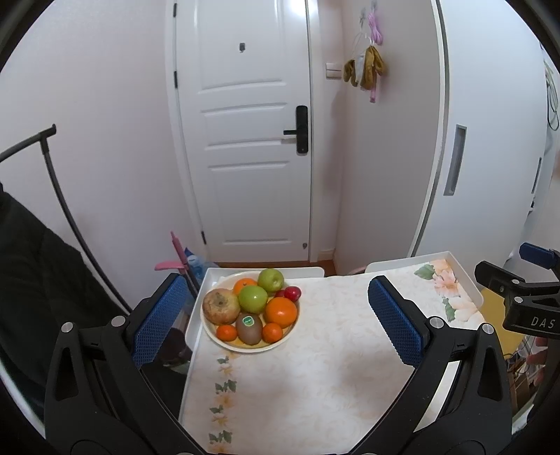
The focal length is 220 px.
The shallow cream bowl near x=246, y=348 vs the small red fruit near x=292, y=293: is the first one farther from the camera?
No
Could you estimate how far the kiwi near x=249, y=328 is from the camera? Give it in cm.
33.6
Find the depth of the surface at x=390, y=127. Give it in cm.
61.5
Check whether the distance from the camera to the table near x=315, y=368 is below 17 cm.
No
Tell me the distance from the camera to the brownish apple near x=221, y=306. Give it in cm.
35.7
